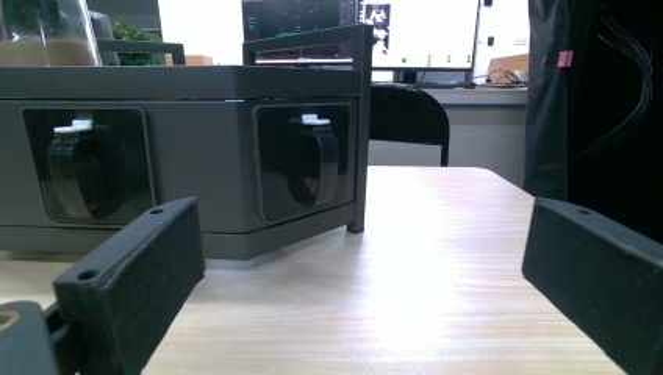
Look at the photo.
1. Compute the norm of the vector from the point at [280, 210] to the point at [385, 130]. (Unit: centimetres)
Approximately 89.9 cm
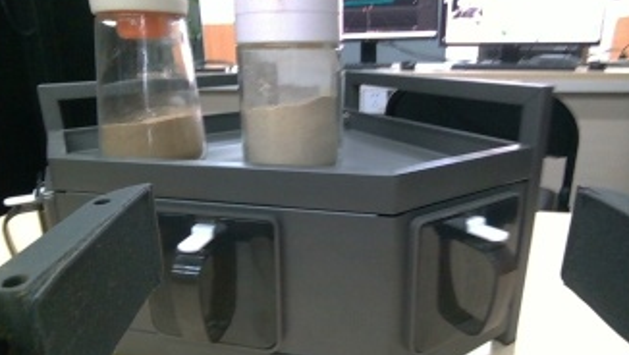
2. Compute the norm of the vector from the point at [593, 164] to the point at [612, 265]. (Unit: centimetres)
Approximately 170.5 cm
